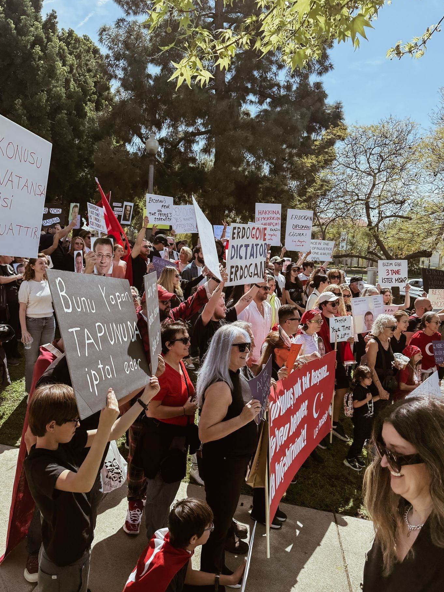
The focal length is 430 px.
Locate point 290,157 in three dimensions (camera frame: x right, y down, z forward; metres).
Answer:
(3.72, -7.47, 23.13)

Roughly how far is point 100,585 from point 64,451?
5.02 feet

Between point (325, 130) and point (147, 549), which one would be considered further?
point (325, 130)

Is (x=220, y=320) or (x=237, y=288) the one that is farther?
(x=237, y=288)

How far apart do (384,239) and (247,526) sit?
17.1 meters

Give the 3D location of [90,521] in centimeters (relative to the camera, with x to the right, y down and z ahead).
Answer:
(-72, 124, 232)

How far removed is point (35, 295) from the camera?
5.88 meters

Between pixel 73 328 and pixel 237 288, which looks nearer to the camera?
pixel 73 328

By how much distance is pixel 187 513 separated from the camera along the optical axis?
2.36 m

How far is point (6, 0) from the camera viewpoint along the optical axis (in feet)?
67.7

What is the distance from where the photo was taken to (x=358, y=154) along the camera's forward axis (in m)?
19.5

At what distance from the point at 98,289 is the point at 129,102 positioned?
23342 mm

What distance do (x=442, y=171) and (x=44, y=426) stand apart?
61.4 ft

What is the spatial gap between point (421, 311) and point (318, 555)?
5543 mm

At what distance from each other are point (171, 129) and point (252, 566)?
23.7m

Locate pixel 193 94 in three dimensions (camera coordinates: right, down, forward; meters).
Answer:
(-1.45, -10.07, 21.30)

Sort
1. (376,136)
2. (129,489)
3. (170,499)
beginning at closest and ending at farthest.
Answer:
(170,499), (129,489), (376,136)

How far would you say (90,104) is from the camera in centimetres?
2492

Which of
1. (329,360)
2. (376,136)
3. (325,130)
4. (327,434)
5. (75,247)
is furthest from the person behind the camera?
(325,130)

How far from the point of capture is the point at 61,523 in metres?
2.14

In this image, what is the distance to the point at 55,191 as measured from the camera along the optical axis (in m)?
23.8

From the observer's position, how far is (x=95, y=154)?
22455 mm

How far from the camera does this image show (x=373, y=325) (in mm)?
5730
